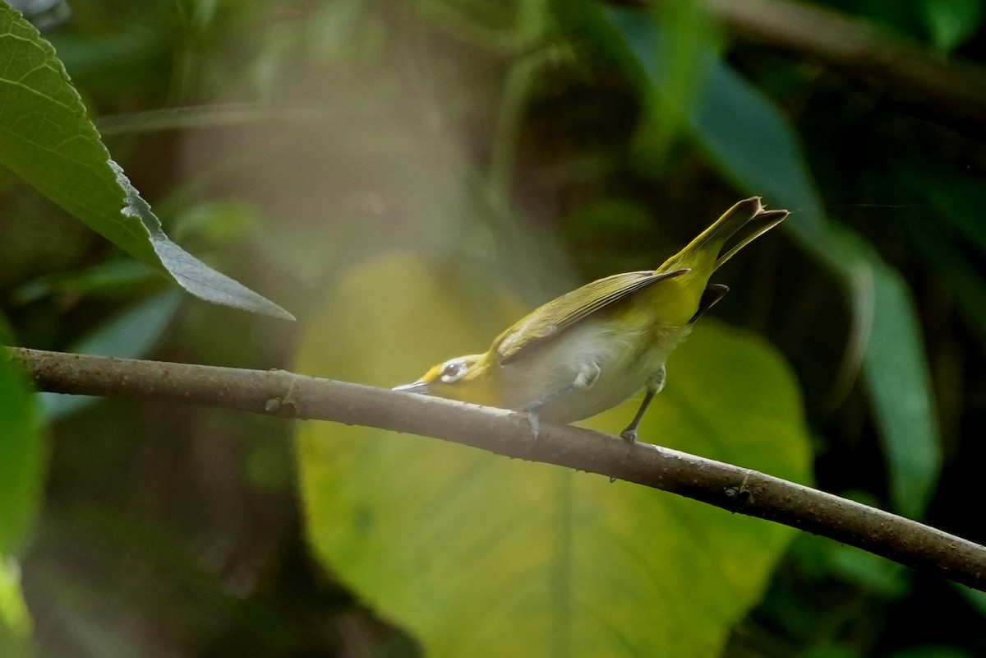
Estimate the small yellow bird's real width, not how big it looks in the image.
(A) 6 cm
(B) 3 cm
(C) 11 cm
(D) 19 cm
(B) 3 cm
I'd like the real length of the small yellow bird, please.
(A) 23 cm
(B) 10 cm
(C) 5 cm
(B) 10 cm
